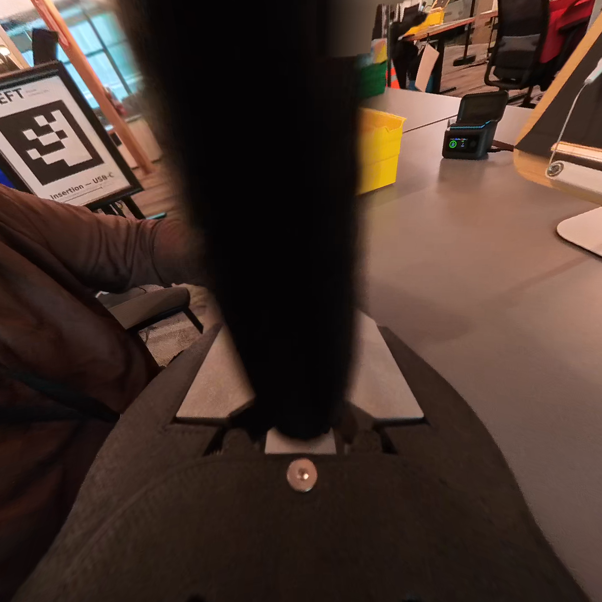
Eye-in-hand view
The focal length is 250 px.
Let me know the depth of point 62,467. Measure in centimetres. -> 25.2 cm
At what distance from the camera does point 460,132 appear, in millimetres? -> 464 mm
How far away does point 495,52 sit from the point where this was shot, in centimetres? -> 198.5 cm
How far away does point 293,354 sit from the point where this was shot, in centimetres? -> 6.7 cm
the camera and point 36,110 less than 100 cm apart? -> Yes
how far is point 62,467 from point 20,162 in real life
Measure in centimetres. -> 74.2 cm
